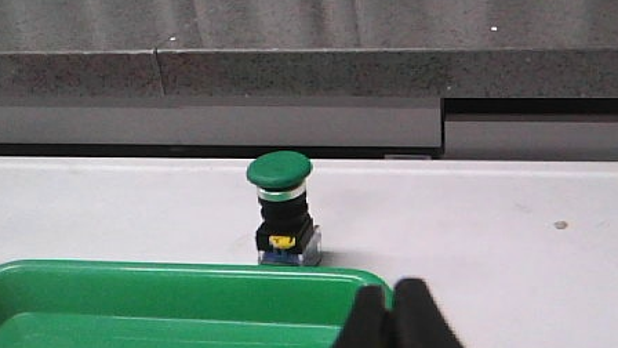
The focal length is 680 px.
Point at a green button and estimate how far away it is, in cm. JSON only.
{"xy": [280, 170], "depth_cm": 39.5}
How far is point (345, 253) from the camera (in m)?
0.450
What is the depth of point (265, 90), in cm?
54.2
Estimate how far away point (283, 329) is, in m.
0.385
